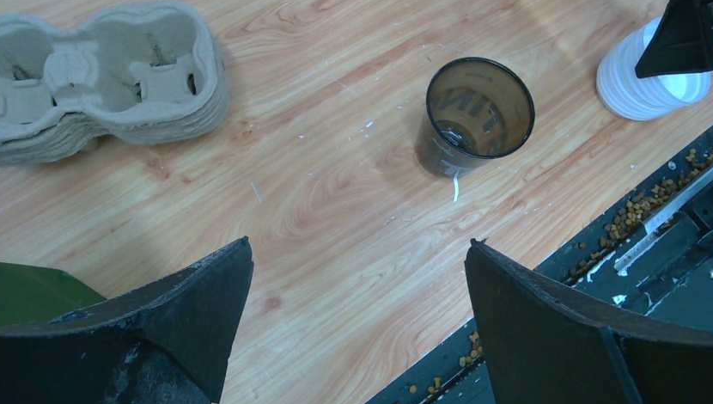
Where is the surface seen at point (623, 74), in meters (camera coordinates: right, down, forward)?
(0.274, -0.131, 0.373)

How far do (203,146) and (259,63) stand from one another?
10.7 centimetres

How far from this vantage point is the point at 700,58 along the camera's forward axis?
0.972ft

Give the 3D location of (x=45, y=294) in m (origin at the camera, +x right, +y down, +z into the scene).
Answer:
(-0.215, 0.064, 0.256)

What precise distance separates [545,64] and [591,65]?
5.8 cm

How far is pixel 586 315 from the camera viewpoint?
0.078 metres

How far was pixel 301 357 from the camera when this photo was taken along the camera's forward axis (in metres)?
0.321

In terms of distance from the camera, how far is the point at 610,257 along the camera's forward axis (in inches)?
14.46

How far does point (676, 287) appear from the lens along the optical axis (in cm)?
35.7

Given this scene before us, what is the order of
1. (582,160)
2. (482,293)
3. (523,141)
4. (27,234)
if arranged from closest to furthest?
1. (482,293)
2. (523,141)
3. (27,234)
4. (582,160)

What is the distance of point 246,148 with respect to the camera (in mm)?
365

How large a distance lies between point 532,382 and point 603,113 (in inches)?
16.51

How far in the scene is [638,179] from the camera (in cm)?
39.1

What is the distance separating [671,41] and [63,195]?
55.2cm

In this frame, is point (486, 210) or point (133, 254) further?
point (486, 210)

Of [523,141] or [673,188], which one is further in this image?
[673,188]

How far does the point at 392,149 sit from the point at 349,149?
44mm

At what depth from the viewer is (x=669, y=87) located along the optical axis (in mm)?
355

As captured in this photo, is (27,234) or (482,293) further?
(27,234)

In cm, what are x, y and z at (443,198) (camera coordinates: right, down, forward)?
(8.7, -0.4, 36.8)

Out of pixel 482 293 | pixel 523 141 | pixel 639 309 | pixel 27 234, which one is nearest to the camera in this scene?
pixel 482 293

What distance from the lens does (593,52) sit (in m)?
0.429

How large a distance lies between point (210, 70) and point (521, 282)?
0.917 ft
